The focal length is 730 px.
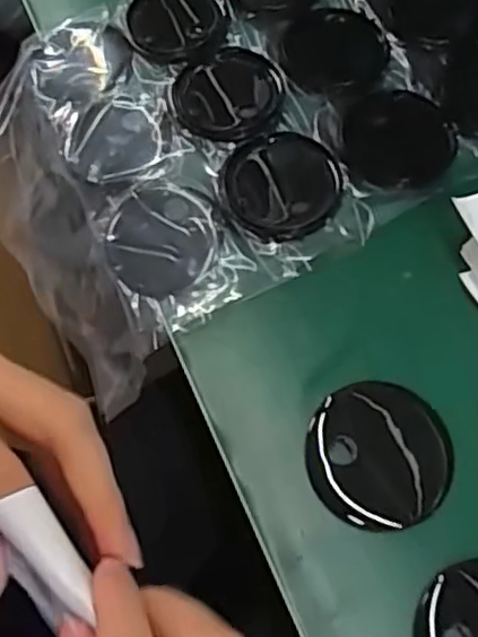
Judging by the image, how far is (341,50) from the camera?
0.52 m

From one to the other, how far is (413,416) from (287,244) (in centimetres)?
12.6

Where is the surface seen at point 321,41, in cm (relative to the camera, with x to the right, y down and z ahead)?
(6.1, -20.5, 52.1)

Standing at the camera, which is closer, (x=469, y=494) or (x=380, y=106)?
(x=469, y=494)

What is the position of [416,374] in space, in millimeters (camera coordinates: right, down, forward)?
(102, 31, 429)

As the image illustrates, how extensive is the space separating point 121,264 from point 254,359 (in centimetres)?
10.4

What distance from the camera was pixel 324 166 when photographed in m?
0.47

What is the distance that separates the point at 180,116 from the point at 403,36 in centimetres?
18.1

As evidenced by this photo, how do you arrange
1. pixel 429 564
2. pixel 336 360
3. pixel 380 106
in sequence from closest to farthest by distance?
pixel 429 564, pixel 336 360, pixel 380 106

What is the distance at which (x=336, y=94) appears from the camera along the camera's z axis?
1.639ft

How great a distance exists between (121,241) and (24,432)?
0.716ft

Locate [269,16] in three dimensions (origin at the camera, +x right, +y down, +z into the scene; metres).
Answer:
(0.023, -0.228, 0.529)

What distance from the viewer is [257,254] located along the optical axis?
0.46 meters

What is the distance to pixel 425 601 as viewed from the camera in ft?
1.27

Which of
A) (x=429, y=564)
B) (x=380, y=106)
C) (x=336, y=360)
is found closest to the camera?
(x=429, y=564)

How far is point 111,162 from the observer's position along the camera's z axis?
1.591 ft

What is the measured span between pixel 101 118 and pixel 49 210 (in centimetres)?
7.5

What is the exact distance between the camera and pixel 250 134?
486mm

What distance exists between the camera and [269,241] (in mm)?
458

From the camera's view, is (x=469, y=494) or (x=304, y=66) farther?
(x=304, y=66)

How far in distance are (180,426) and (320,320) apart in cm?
15.1

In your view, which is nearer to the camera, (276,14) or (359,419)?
(359,419)

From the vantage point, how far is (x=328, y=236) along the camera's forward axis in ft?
1.51
